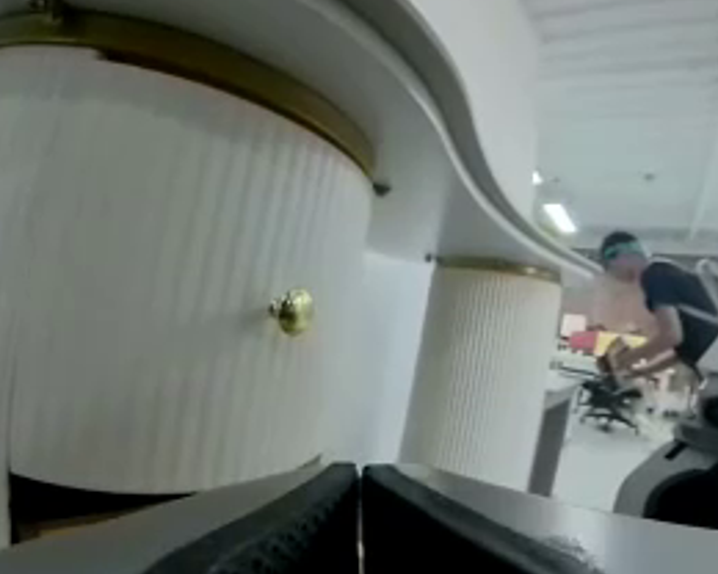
Distance of pixel [470, 175] relative to pixel [349, 274] (cm)? Tell me briefly.
Answer:
Straight-line distance, pixel [349, 274] to pixel [470, 175]: 17.5 cm.
Depth of pixel [349, 274] from the viewer (cm)? Use a full sentence.
Answer:
The distance between the lens and pixel [349, 274] is 31.7 cm.
I need to know if pixel [672, 235] is closer than 300 cm to the camera.
Answer:
No.
Taking 90 cm as the threshold, is pixel [470, 175] beyond it from the camera?
Answer:
No.
How much greater is the camera distance to pixel [655, 31] than to pixel [40, 467] (cm)? Use a full sentence.
Answer:
The distance from the camera to pixel [655, 31] exceeds that to pixel [40, 467] by 183.0 cm.
Any idea how far pixel [260, 258] is from pixel [655, 31] (cm)? Use a full sentence.
Answer:
Going straight from pixel [260, 258] to pixel [655, 31] covers 302.9 cm.
Work out whether pixel [260, 258] or pixel [37, 324] is the more distant one. Use a full sentence.
Answer:
Between pixel [260, 258] and pixel [37, 324], the more distant from the lens is pixel [260, 258].
